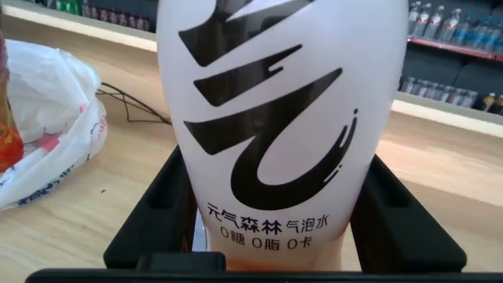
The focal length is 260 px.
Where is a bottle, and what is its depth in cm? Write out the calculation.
Position in the image: (277, 191)
Opposite edges: (177, 135), (380, 135)
Apparent size = 380 - 177 = 203 px
Real size: about 5.8 cm
Distance from the camera = focal length * real size / apparent size = 260 * 5.8 / 203 = 7.4 cm
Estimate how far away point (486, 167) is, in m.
0.465
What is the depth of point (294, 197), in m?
0.071
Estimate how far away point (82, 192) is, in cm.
32.4
